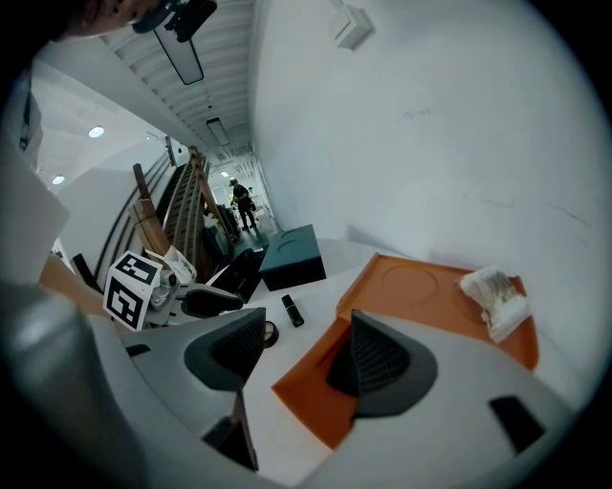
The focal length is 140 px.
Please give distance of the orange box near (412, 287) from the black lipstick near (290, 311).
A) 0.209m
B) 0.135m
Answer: A
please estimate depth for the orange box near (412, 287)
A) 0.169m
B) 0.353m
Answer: A
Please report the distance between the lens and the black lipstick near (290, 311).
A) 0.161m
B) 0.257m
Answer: B
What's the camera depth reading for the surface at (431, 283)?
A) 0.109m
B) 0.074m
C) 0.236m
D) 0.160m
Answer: D
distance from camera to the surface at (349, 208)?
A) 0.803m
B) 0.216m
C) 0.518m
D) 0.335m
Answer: C
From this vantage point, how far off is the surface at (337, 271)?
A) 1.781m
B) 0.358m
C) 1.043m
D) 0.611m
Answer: B
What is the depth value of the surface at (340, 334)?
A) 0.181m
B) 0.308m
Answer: A
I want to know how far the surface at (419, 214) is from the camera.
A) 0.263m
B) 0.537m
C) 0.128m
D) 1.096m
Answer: A
